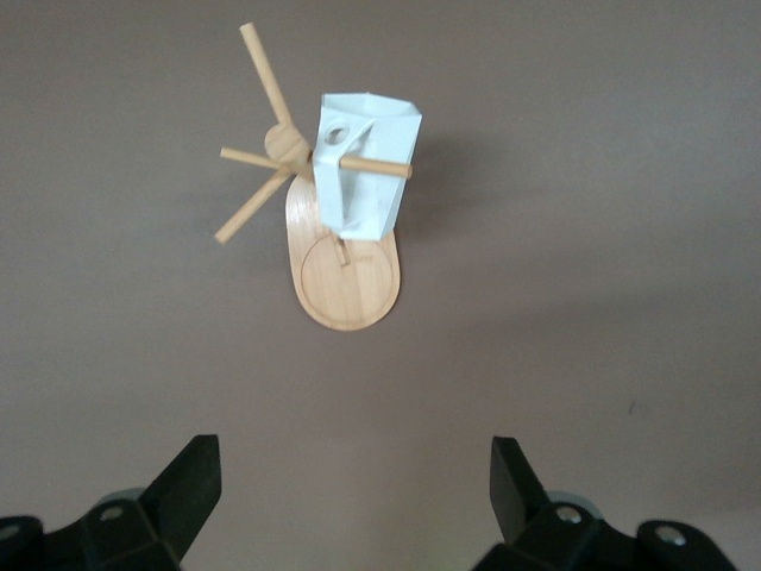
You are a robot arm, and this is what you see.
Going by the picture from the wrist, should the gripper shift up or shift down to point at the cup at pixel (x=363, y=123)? Up
